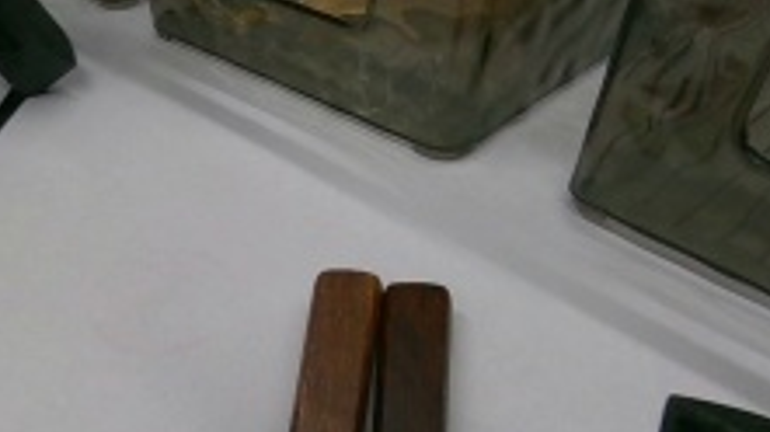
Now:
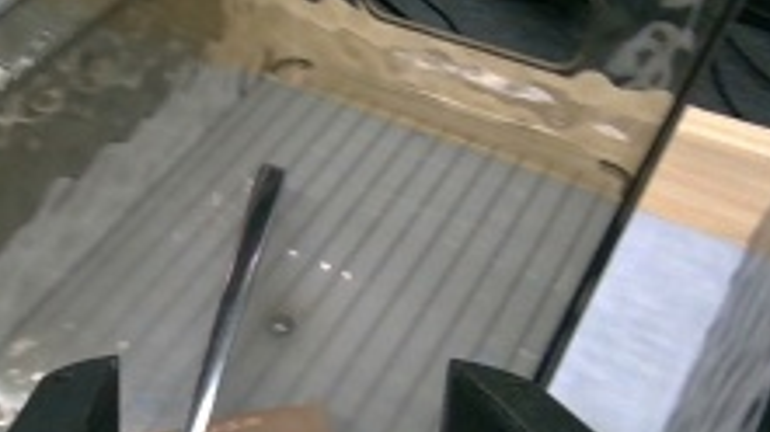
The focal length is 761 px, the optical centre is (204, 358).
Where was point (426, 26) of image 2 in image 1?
out of view
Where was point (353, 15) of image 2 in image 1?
out of view
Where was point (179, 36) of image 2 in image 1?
out of view
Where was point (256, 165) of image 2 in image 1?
out of view
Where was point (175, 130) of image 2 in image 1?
out of view
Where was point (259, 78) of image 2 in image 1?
out of view
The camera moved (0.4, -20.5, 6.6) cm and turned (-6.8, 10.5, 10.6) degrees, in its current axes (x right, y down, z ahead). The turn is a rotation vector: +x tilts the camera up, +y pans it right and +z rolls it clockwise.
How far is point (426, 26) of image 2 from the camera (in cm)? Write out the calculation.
Same point in image 1: out of view, so can't triangulate
Depth by eye ≈ 28.1 cm
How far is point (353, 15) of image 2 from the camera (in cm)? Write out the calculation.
Same point in image 1: out of view, so can't triangulate
Depth by eye ≈ 29.1 cm
